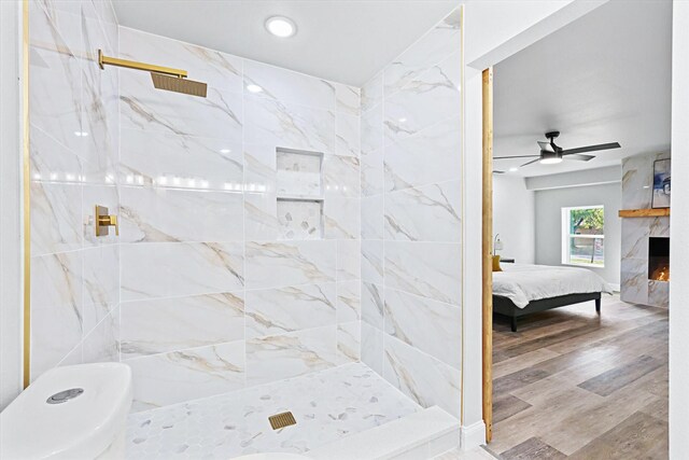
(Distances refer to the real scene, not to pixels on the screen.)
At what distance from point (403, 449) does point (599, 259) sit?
7403 mm

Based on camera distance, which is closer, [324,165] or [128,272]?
[128,272]

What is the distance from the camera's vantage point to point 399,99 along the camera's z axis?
7.57 ft

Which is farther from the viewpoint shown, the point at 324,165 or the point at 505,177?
the point at 505,177

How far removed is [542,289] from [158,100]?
15.0ft

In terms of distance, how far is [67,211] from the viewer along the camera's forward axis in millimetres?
1136

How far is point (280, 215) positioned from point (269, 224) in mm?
151

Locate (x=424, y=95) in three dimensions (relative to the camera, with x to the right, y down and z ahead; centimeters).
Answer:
(51, -85, 207)

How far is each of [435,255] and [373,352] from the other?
1.07 metres

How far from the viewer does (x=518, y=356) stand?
3.22 meters

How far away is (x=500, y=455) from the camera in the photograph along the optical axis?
1771mm

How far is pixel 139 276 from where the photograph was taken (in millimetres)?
2035

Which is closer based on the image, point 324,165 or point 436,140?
point 436,140

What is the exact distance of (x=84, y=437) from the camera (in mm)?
602

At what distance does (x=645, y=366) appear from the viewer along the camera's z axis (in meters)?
2.99

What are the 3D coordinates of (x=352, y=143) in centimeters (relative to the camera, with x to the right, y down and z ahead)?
(7, -72, 273)

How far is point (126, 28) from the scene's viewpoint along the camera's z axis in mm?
2012

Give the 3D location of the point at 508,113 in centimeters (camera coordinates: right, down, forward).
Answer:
(177, -126, 355)

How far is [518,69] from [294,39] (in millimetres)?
1753

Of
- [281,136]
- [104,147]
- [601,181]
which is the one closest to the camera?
[104,147]

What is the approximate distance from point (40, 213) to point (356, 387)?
81.5 inches

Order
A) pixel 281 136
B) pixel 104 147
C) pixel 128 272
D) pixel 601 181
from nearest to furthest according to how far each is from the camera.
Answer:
1. pixel 104 147
2. pixel 128 272
3. pixel 281 136
4. pixel 601 181

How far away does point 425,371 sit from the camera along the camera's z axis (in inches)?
81.2
